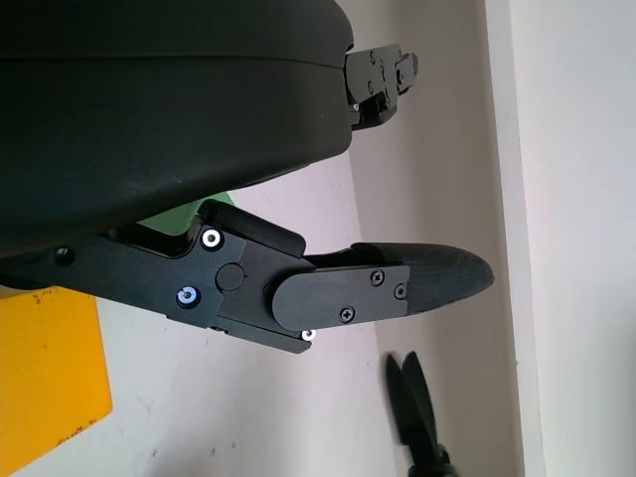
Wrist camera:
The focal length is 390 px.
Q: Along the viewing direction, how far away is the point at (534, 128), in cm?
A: Close to 42.5cm.
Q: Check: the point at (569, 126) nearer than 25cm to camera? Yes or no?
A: No
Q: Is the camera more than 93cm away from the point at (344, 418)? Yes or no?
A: No
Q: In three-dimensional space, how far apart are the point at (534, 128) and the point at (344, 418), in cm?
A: They're about 39.8cm apart.
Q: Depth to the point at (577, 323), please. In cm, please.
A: The depth is 44.7cm.
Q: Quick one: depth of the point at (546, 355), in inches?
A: 18.4in from the camera.
